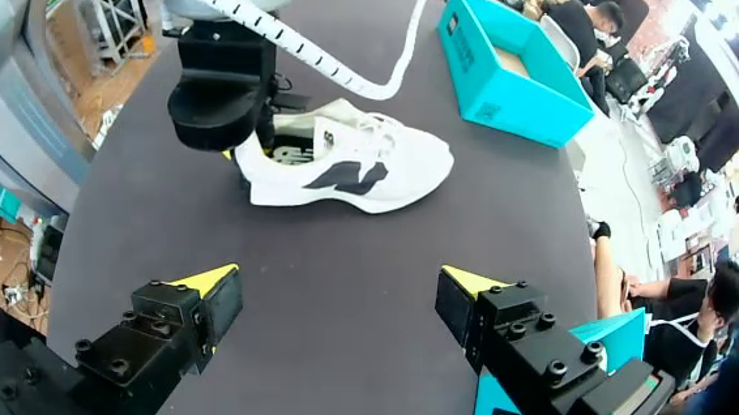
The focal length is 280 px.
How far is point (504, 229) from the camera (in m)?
0.382
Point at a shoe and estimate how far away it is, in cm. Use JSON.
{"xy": [342, 153], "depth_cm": 29.2}
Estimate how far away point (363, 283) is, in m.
0.317
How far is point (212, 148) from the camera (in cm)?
17.7
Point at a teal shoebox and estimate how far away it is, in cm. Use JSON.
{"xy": [520, 88], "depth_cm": 38.8}
